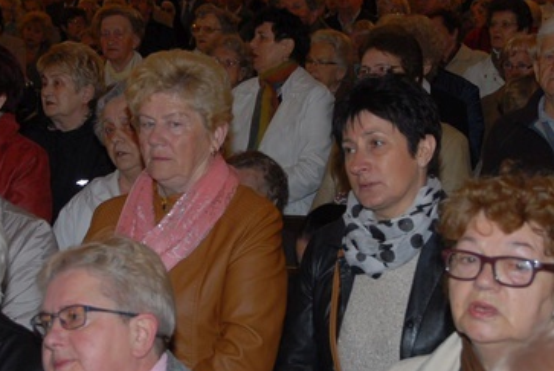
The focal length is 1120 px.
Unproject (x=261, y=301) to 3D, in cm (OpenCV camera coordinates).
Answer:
(-5, 36, 343)

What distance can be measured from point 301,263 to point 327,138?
7.96 ft

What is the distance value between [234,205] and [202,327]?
1.37ft

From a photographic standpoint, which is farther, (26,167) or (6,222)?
(26,167)

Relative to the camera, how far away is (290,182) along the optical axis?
5.88m

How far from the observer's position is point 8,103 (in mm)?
5259

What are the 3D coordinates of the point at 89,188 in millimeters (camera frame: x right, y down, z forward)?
(-817, 14, 4870)

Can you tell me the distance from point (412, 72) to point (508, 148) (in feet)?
2.93

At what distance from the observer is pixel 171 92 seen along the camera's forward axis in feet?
12.4

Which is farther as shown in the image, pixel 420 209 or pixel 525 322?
pixel 420 209

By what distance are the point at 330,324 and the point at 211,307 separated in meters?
0.38

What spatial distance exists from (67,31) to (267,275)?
7878mm

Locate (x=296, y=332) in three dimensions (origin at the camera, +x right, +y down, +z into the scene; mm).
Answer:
(62, 457, 3481)

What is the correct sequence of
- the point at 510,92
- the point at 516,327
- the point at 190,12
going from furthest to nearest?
the point at 190,12 → the point at 510,92 → the point at 516,327

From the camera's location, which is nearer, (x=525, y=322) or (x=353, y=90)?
(x=525, y=322)

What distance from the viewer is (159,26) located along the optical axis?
39.2 ft

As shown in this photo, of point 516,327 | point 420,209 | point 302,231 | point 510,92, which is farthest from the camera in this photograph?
point 510,92

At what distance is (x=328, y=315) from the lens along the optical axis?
3.41 meters

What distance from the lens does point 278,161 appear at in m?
6.07

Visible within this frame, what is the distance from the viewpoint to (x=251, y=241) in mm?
3503

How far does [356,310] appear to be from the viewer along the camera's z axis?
11.1 ft

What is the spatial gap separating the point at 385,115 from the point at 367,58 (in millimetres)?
2158

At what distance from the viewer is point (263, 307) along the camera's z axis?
3.42m
